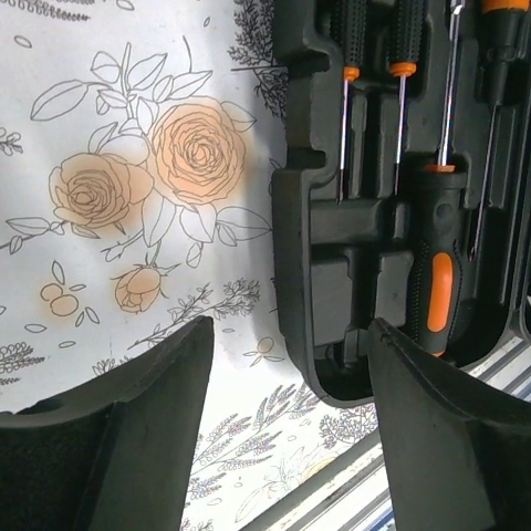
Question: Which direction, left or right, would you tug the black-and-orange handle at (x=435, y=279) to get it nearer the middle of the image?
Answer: Left.

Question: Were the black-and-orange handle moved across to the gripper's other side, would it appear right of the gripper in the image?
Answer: No.

